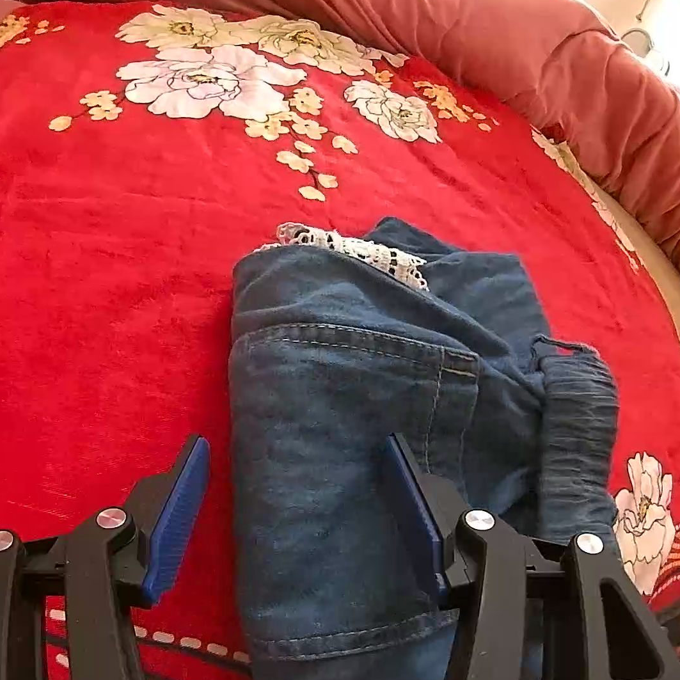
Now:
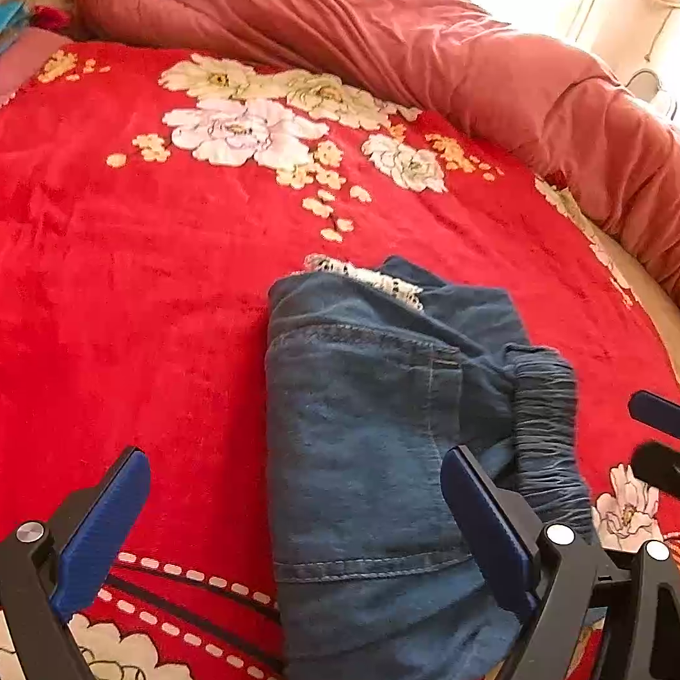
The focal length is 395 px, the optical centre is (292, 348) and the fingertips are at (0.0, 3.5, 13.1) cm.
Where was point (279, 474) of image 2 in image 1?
[245, 528]
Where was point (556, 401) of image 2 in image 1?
[593, 431]
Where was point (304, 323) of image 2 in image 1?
[274, 320]
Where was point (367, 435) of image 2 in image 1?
[355, 472]
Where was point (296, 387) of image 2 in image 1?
[264, 415]
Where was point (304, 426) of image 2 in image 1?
[275, 469]
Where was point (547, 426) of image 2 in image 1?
[580, 463]
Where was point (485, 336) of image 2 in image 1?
[498, 313]
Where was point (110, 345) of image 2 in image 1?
[46, 352]
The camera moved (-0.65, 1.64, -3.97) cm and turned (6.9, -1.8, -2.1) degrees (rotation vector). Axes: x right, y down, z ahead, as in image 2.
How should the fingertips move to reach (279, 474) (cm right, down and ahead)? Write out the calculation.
Match in image 1: (245, 528)
Lens distortion: large, but it mostly cancels out here
With the camera's turn undone = (245, 528) rotated by (-6.9, 1.8, 2.1) degrees = (247, 586)
Disparity in y = 586 - 474 = 112 px
Pixels from centre = 586 - 348 = 238 px
Depth = (focal length · move down - pixels from centre · move ahead) / disparity = (395 · 1.64 - 238 · (-3.97)) / 112 = (647.8 - (-944.86)) / 112 = 1592.66 / 112 = 14.2 cm
Right of the camera ≈ -0.5 cm
Down from the camera ≈ 4.7 cm
Offset = (right, down, depth) - fingertips = (-0.5, 4.7, 14.2) - (0.0, 3.5, 13.1) = (-0.5, 1.2, 1.1) cm
Would the fingertips close on that exact spot? maybe
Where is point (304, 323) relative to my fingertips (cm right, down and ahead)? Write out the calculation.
Match in image 1: (274, 320)
Lens distortion: small
With the camera's turn undone = (274, 320) rotated by (-6.9, 1.8, 2.1) degrees = (287, 367)
Disparity in y = 367 - 323 = 44 px
Pixels from centre = 367 - 348 = 19 px
Depth = (focal length · move down - pixels from centre · move ahead) / disparity = (395 · 1.64 - 19 · (-3.97)) / 44 = (647.8 - (-75.43)) / 44 = 723.23 / 44 = 16.4 cm
Right of the camera = (x - centre x) · depth / focal length = (304 - 292) · 16.4 / 395 = 0.5 cm
Down from the camera = (y - centre y) · depth / focal length = (323 - 348) · 16.4 / 395 = -1.0 cm
Offset = (right, down, depth) - fingertips = (0.5, -1.0, 16.4) - (0.0, 3.5, 13.1) = (0.5, -4.5, 3.3) cm
Would the fingertips close on that exact spot? no
